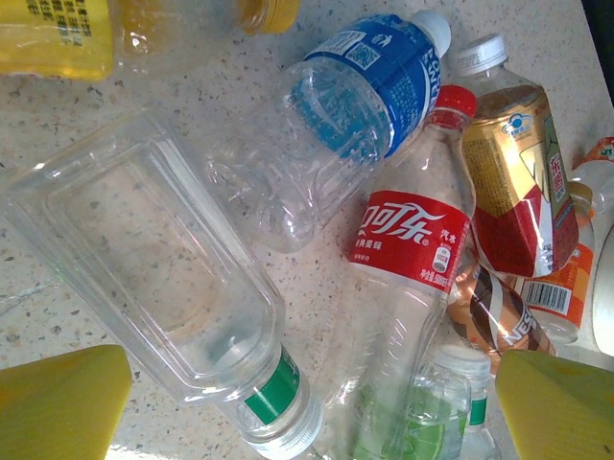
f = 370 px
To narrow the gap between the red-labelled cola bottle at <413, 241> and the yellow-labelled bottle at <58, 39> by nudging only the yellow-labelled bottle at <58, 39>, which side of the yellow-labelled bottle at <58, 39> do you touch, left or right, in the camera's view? left
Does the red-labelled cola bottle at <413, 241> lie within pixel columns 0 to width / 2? no
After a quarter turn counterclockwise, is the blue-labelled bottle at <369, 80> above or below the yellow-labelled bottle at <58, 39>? above
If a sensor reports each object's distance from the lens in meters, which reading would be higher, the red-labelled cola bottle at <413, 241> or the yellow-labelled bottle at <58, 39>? the red-labelled cola bottle
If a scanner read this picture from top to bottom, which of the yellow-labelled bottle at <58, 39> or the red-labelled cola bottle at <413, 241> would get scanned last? the red-labelled cola bottle
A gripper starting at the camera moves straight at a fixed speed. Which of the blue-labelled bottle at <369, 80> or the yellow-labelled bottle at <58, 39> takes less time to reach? the yellow-labelled bottle
